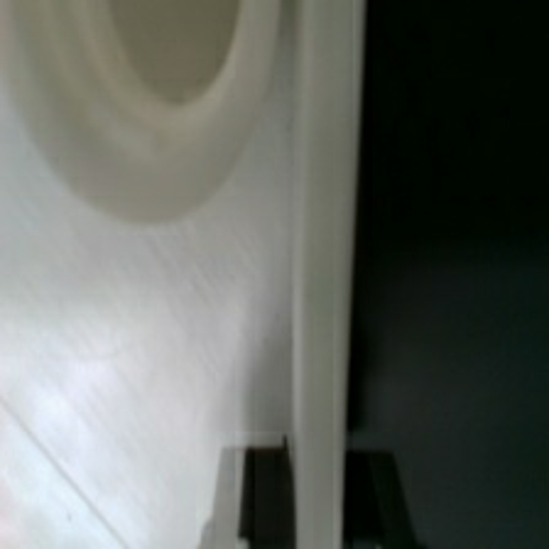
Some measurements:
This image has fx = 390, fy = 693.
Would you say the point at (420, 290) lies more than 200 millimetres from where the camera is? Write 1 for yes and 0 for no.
0
